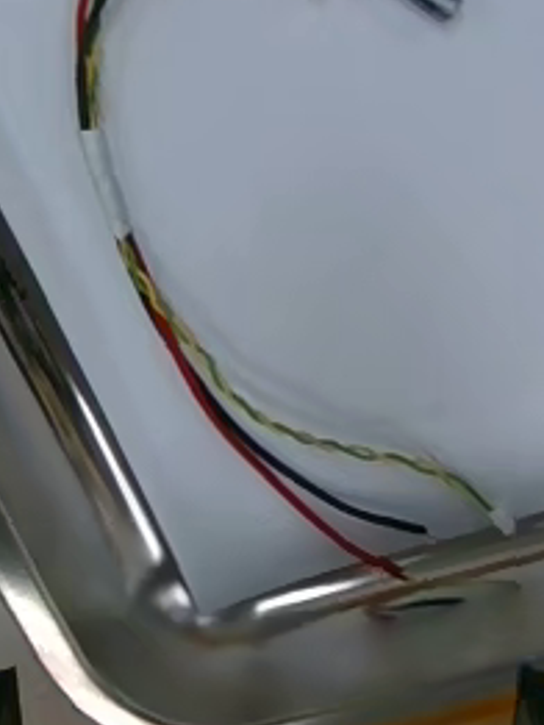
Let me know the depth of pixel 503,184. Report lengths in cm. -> 21.3 cm
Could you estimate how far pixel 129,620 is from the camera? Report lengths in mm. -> 258 mm
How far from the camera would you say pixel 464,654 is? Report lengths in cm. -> 23.8 cm
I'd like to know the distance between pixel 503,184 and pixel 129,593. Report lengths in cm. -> 12.5 cm
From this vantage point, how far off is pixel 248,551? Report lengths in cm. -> 26.3 cm
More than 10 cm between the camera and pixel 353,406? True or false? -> true
